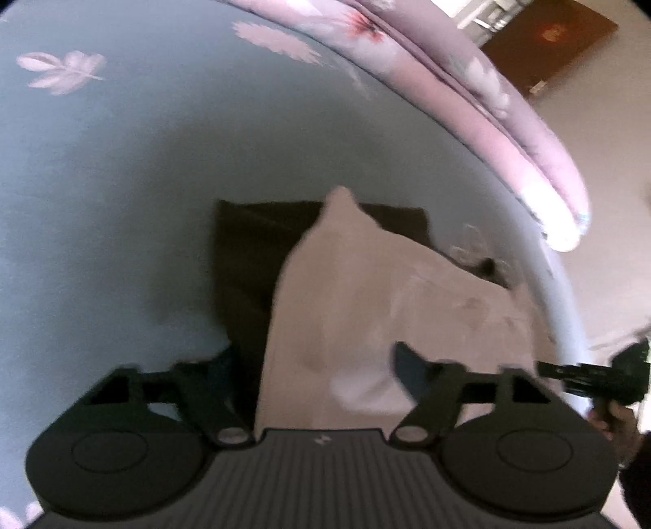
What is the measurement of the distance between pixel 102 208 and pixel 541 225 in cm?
99.6

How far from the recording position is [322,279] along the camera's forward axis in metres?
0.159

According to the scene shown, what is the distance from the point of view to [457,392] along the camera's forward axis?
7.4 centimetres

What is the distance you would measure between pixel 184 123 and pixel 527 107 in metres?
0.709

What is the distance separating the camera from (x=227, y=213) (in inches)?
6.64

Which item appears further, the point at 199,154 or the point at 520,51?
the point at 520,51

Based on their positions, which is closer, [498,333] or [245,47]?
[498,333]

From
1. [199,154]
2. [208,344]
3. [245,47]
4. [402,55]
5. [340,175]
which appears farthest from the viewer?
[402,55]

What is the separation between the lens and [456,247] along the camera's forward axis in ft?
1.071

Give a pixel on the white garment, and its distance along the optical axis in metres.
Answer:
(366,293), 0.162 metres

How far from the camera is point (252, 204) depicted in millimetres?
188

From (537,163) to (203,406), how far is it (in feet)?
2.814

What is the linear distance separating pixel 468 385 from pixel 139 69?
321 mm

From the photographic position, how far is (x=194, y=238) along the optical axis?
6.34 inches

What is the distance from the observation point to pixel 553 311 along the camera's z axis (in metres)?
0.477

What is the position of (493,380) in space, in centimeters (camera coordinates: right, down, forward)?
(5.2, 3.2, 7.7)

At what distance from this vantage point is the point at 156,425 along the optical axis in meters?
0.056

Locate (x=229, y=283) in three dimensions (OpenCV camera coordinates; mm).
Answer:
(-48, 5, 153)
